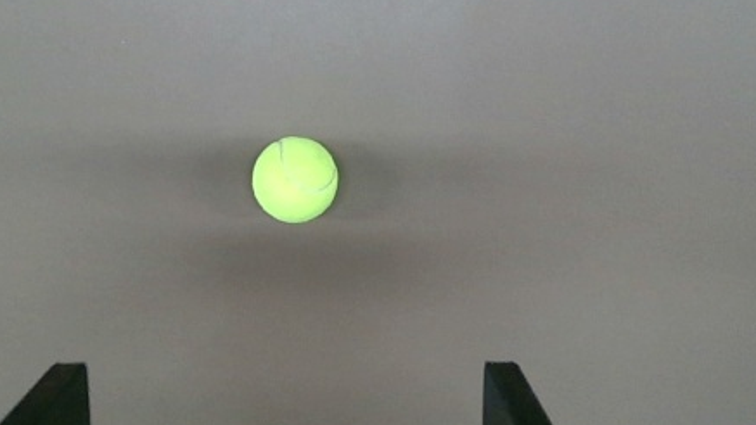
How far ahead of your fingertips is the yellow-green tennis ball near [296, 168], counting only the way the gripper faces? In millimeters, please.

301 millimeters

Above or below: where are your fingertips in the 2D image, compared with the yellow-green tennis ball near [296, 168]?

below

